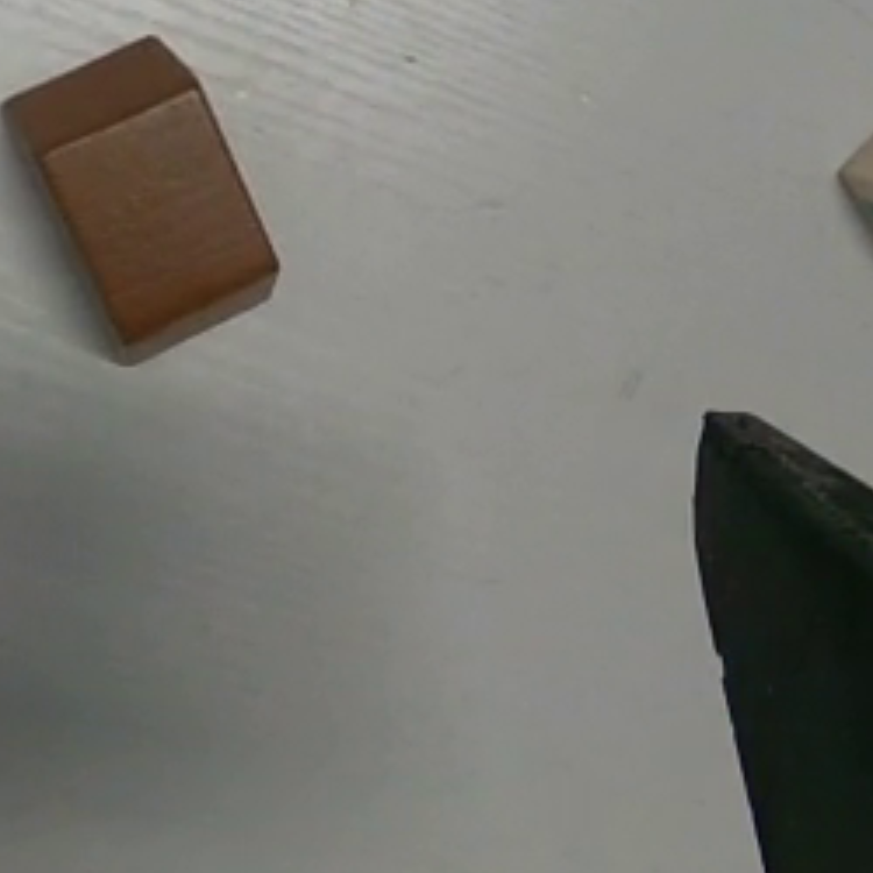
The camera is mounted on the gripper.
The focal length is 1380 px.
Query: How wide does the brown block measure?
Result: approx. 2.9 cm
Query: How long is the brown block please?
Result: approx. 5.0 cm
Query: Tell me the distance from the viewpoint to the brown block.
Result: approx. 22.2 cm
